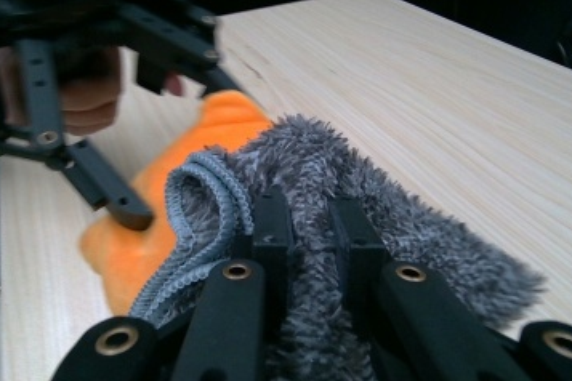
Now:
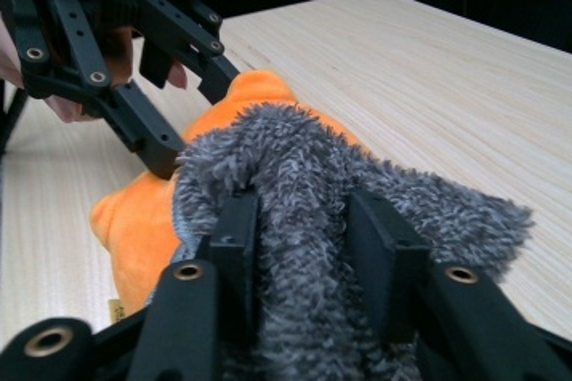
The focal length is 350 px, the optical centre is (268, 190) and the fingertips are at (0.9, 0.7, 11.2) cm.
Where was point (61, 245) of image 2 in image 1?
[63, 251]
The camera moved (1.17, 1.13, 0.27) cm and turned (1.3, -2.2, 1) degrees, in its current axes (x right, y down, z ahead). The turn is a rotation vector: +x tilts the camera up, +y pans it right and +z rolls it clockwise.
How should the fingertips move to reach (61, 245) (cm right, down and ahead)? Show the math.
In image 1: (63, 251)
Lens distortion: small
Without the rotation = (63, 251) rotated by (-1.3, 2.2, -1) degrees = (81, 261)
Disparity in x = 81 − 61 = 20 px
Pixels from centre = 81 − 268 = -187 px
Depth = (focal length × move right − pixels from centre × move ahead) / disparity = (350 × 1.17 − (-187) × 0.27) / 20 = (409.5 − (-50.49)) / 20 = 459.99 / 20 = 23.0 cm
Right of the camera = (x − centre x) × depth / focal length = (61 − 268) × 23.0 / 350 = -13.6 cm
Down from the camera = (y − centre y) × depth / focal length = (245 − 190) × 23.0 / 350 = 3.6 cm
Offset = (right, down, depth) − fingertips = (-13.6, 3.6, 23.0) − (0.9, 0.7, 11.2) = (-14.5, 2.9, 11.8) cm
Would the fingertips close on that exact spot? no
